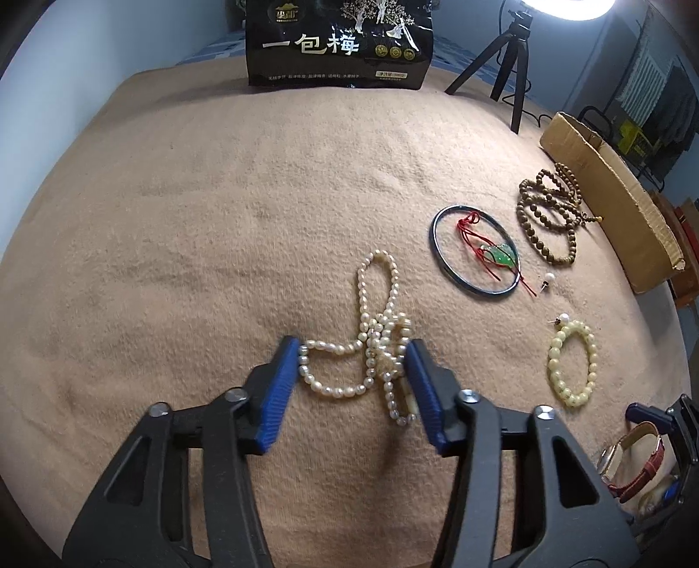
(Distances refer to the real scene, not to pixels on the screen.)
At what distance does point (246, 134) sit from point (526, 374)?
0.883ft

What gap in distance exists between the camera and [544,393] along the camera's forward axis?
0.381 ft

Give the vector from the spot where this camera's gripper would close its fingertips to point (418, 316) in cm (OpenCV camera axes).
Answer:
(3.5, -1.4, 0.2)

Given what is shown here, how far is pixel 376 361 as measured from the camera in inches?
4.67

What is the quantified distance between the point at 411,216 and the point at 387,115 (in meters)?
0.14

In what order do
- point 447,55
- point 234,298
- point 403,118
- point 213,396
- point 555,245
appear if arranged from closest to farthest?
point 213,396
point 234,298
point 555,245
point 403,118
point 447,55

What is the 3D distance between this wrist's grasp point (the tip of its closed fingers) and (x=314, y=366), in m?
0.02

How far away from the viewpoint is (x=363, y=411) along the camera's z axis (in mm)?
107

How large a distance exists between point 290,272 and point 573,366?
19.1cm

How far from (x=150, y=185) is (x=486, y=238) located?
0.817 ft

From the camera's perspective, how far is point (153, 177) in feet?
0.53

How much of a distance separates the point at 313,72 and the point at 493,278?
0.29m

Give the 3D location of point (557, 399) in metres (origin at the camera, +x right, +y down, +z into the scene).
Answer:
(0.125, 0.075, 0.114)

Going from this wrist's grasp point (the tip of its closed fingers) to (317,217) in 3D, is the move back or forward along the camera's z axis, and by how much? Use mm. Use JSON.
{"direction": "forward", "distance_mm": 27}

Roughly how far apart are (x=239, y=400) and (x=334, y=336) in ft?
0.20

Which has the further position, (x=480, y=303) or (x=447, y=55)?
(x=447, y=55)

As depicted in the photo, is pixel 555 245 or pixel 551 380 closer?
pixel 551 380

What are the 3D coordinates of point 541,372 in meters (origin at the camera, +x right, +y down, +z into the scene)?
(0.114, 0.057, 0.123)

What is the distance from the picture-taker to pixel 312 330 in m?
0.12

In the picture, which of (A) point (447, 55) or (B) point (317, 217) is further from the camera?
(A) point (447, 55)

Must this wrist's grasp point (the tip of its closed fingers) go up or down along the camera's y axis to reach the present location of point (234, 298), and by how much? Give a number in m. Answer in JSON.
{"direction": "up", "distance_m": 0.023}

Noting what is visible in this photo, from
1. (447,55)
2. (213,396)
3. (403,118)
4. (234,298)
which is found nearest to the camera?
(213,396)

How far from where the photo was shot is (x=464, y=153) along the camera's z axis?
0.728 ft

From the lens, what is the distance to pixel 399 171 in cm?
19.1

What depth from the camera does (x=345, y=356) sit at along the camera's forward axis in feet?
0.39

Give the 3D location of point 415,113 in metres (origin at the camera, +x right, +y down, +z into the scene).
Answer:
(0.073, -0.180, 0.254)

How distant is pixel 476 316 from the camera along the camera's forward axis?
13.6 centimetres
